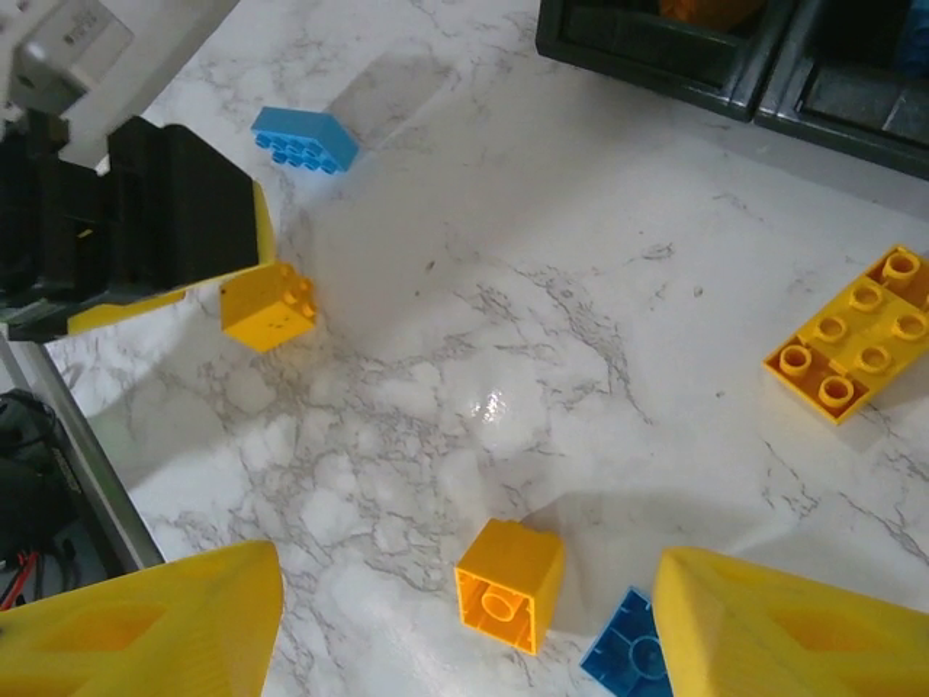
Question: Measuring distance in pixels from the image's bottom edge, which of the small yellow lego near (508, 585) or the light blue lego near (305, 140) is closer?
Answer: the small yellow lego

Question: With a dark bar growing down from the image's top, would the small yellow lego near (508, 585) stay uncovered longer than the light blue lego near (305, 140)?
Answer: yes

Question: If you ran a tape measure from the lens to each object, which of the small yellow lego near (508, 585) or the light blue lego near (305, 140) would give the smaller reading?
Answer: the small yellow lego

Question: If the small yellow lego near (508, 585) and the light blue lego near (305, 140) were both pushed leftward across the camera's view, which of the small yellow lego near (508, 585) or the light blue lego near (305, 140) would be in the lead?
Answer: the light blue lego

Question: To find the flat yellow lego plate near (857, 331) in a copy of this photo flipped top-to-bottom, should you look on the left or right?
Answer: right

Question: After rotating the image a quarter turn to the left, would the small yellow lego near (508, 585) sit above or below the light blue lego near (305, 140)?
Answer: above

